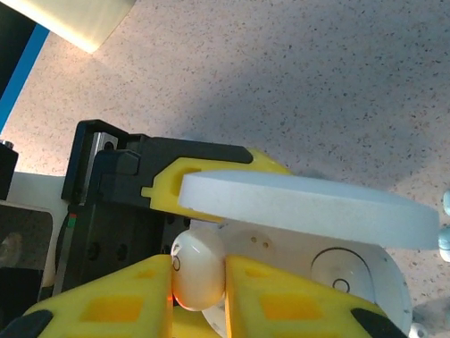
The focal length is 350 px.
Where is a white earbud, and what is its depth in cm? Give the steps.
Position in the image: (197, 250)
Opposite edges: (196, 229), (200, 309)
Apparent size = √((200 − 196)² + (309 − 229)²) = 80 px
Actual size ≈ 2.0 cm
Distance = focal length × actual size / apparent size = 350 × 2.0 / 80 = 8.8 cm
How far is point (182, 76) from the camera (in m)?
0.428
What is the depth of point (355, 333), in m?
0.055
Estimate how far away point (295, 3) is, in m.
0.378
